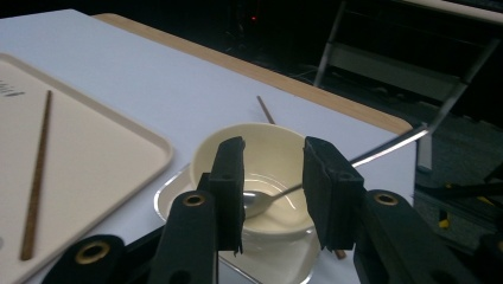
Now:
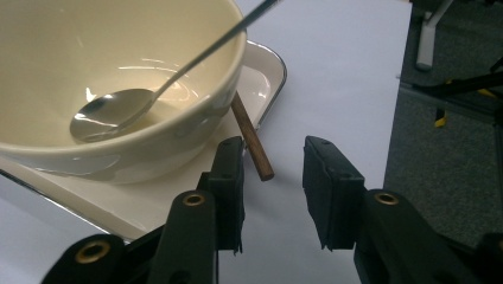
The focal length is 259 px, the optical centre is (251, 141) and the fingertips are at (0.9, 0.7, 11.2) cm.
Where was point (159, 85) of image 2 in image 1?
[273, 193]
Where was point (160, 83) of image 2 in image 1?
[274, 191]
